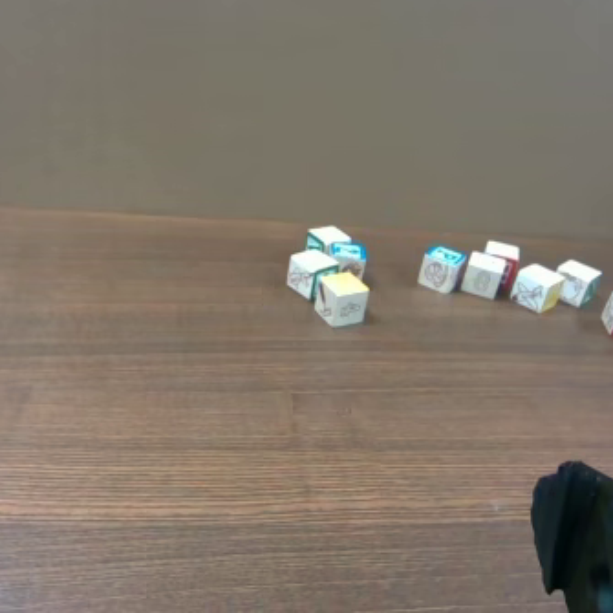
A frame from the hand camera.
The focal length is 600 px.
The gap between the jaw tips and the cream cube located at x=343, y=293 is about 37.2 centimeters.
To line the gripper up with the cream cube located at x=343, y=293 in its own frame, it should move 6.0 centimeters to the right and 13.6 centimeters down.
